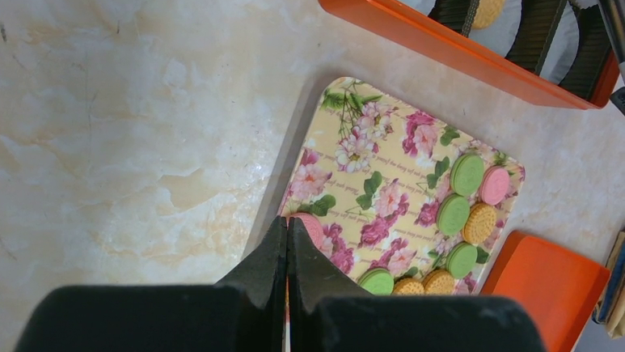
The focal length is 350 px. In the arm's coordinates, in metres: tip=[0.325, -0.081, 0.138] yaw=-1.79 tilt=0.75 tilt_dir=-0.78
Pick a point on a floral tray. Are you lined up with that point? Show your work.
Floral tray: pixel (381, 150)
Where the gripper would land if it went straight down: (214, 167)
Offset right in the picture ≈ 0.149 m
Offset up in the picture ≈ 0.001 m
Picture right, in the arm's axes = (cos(yaw), sin(yaw)) = (cos(-1.79), sin(-1.79)) = (-0.217, -0.976)
Picture up, in the arm's axes = (-sin(yaw), cos(yaw)) = (0.976, -0.217)
Move = offset right × picture right + offset up × picture up = 0.149 × (-0.217, -0.976) + 0.001 × (0.976, -0.217) = (-0.031, -0.146) m
Target = tip + move = (0.325, -0.081) + (-0.031, -0.146) = (0.294, -0.227) m
Length of the move = √((-0.031)² + (-0.146)²) = 0.149 m
Lined up (within 0.02 m)? 0.149 ≥ 0.02, so no
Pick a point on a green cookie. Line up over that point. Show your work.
Green cookie: pixel (454, 209)
Where the gripper would land if it went straight down: (214, 167)
Offset right in the picture ≈ 0.252 m
Offset up in the picture ≈ -0.068 m
Picture right, in the arm's axes = (cos(yaw), sin(yaw)) = (cos(-1.79), sin(-1.79)) = (-0.217, -0.976)
Picture up, in the arm's axes = (-sin(yaw), cos(yaw)) = (0.976, -0.217)
Move = offset right × picture right + offset up × picture up = 0.252 × (-0.217, -0.976) + (-0.068) × (0.976, -0.217) = (-0.121, -0.231) m
Target = tip + move = (0.325, -0.081) + (-0.121, -0.231) = (0.204, -0.312) m
Length of the move = √((-0.121)² + (-0.231)²) = 0.261 m
Lined up before the move (within 0.02 m)? 0.261 ≥ 0.02, so no
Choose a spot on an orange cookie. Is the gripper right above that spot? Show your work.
Orange cookie: pixel (480, 222)
Where the gripper would land if it went straight down: (214, 167)
Offset right in the picture ≈ 0.295 m
Offset up in the picture ≈ -0.090 m
Picture right, in the arm's axes = (cos(yaw), sin(yaw)) = (cos(-1.79), sin(-1.79)) = (-0.217, -0.976)
Picture up, in the arm's axes = (-sin(yaw), cos(yaw)) = (0.976, -0.217)
Move = offset right × picture right + offset up × picture up = 0.295 × (-0.217, -0.976) + (-0.090) × (0.976, -0.217) = (-0.152, -0.268) m
Target = tip + move = (0.325, -0.081) + (-0.152, -0.268) = (0.173, -0.349) m
Length of the move = √((-0.152)² + (-0.268)²) = 0.308 m
Lined up (within 0.02 m)? 0.308 ≥ 0.02, so no
